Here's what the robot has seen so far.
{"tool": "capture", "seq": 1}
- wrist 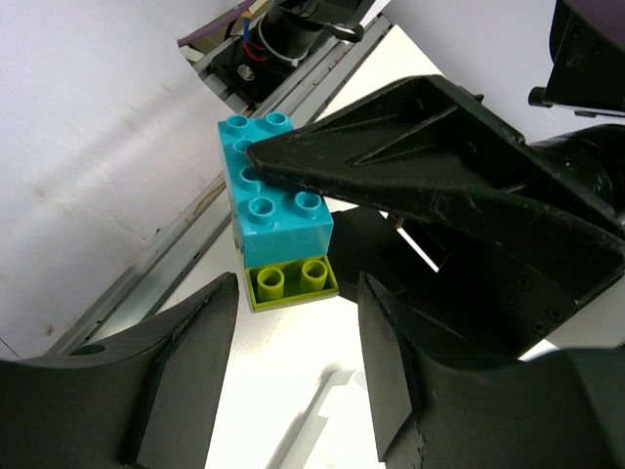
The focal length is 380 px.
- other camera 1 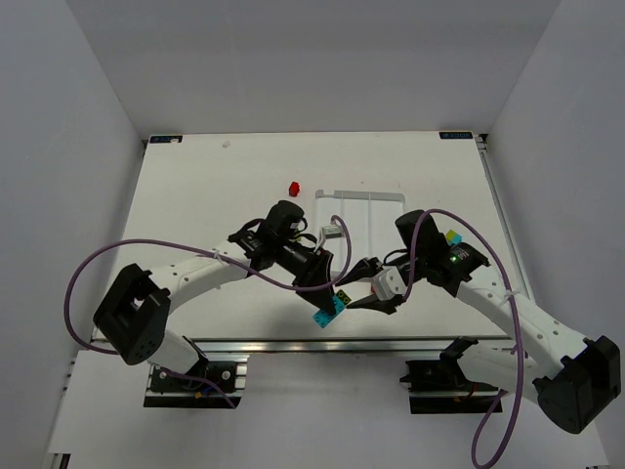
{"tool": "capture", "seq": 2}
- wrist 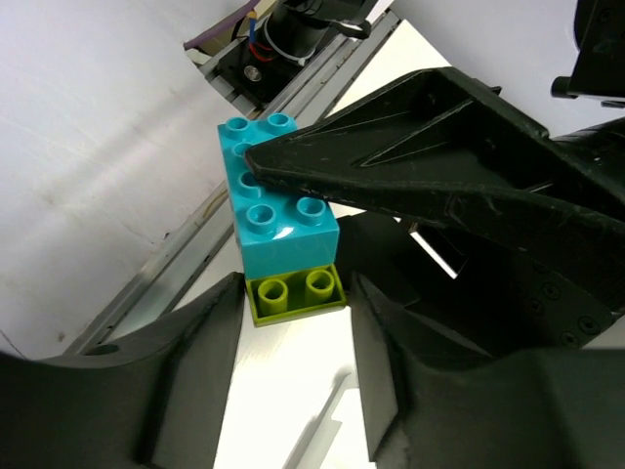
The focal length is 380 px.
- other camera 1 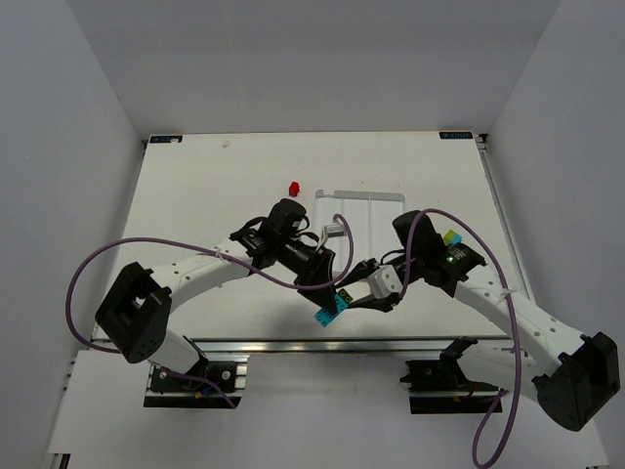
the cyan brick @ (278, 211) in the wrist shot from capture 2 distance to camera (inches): 4.9
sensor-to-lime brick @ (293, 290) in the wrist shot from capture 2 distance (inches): 5.2
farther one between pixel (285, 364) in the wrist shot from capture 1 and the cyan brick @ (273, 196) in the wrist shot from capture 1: pixel (285, 364) in the wrist shot from capture 1
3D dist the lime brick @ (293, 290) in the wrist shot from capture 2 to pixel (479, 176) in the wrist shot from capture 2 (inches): 2.9
